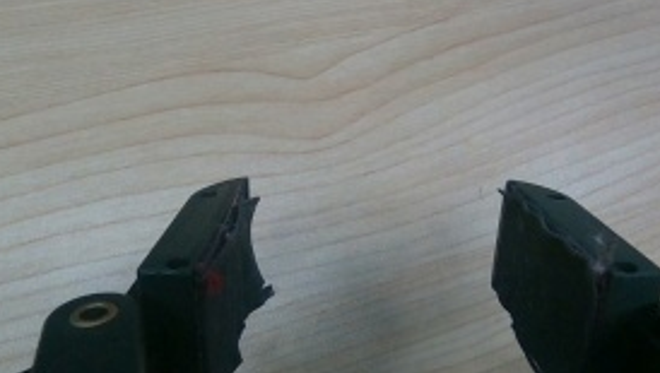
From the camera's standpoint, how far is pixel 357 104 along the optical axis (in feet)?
0.548

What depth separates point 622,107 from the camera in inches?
6.64

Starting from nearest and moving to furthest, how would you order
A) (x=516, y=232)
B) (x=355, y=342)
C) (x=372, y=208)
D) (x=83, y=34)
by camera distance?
(x=516, y=232)
(x=355, y=342)
(x=372, y=208)
(x=83, y=34)

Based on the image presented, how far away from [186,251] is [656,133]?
153 millimetres

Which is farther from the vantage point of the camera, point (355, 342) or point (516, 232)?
point (355, 342)

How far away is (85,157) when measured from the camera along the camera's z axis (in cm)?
15.5

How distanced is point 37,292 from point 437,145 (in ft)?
0.385

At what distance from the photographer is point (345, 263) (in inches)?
5.42

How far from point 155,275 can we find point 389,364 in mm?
71

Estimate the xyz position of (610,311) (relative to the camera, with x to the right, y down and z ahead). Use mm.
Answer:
(38, 17, 71)

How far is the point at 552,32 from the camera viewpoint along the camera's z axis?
0.613ft

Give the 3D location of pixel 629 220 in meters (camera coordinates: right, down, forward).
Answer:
(0.084, 0.010, 0.146)

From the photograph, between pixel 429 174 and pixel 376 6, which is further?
pixel 376 6

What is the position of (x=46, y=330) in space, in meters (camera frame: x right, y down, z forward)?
(-0.036, 0.018, 0.065)

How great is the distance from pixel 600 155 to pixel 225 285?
4.98 inches

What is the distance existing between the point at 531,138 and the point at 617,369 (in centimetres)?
9.9

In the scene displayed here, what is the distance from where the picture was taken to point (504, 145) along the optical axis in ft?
0.523

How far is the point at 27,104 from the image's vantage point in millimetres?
165

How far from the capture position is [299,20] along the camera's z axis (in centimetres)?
18.8

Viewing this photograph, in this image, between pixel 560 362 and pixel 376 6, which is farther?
pixel 376 6

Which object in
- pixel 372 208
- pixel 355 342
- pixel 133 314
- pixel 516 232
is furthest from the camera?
pixel 372 208

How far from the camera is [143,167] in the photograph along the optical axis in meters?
0.153
